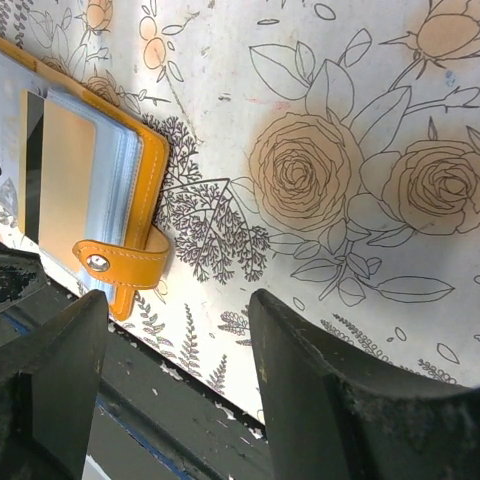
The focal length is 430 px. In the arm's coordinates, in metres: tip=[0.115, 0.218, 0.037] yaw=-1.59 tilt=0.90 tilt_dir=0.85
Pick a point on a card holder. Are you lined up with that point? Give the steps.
Card holder: pixel (124, 265)
Where the gripper would land if it went straight down: (235, 271)
Error right in the picture ≈ -0.046 m
Error up in the picture ≈ -0.005 m
Picture right, in the arm's axes = (cos(yaw), sin(yaw)) = (cos(-1.59), sin(-1.59)) = (-0.019, -1.000)
Picture up, in the arm's axes = (-sin(yaw), cos(yaw)) = (1.000, -0.019)
Move = error right × picture right + error up × picture up = -0.046 × (-0.019, -1.000) + (-0.005) × (1.000, -0.019) = (-0.004, 0.046) m
Target = tip + move = (0.115, 0.218) + (-0.004, 0.046) = (0.111, 0.264) m
Length of the move = √((-0.004)² + 0.046²) = 0.046 m
Lined up (within 0.02 m)? 0.046 ≥ 0.02, so no
